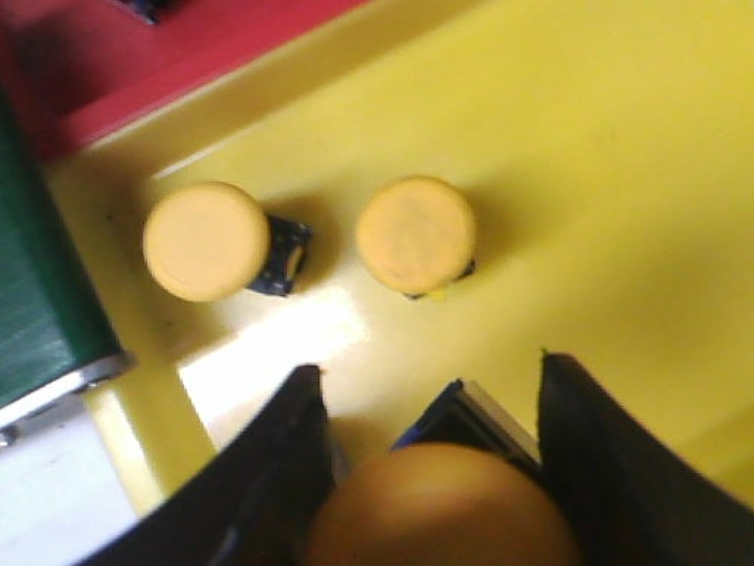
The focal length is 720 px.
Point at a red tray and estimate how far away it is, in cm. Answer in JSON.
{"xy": [83, 67], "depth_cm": 30.5}
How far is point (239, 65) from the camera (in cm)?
27.7
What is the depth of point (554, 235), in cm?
29.7
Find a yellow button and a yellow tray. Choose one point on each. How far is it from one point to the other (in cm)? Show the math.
Yellow button: pixel (206, 235), depth ≈ 22.4 cm
Yellow tray: pixel (653, 80), depth ≈ 30.4 cm
Offset across the image ≈ 17.4 cm
Depth offset = 30.4 - 22.4 = 8.0 cm
Total distance = √(offset across the image² + depth offset²) = √(17.4² + 8.0²) = 19.2 cm
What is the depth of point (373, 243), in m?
0.227
